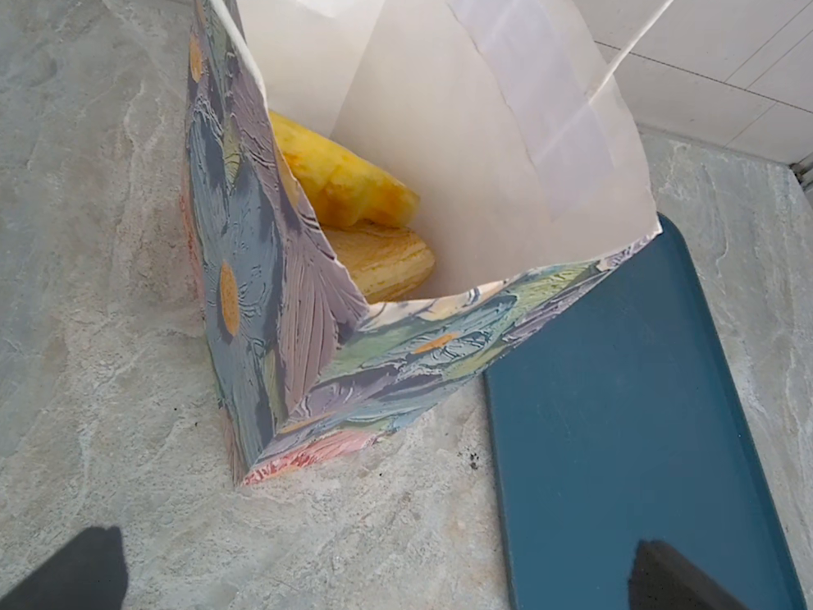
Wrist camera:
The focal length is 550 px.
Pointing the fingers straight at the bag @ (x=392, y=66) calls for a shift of twelve millimetres right and twenty millimetres up.
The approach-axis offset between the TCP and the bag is three hundred three millimetres.
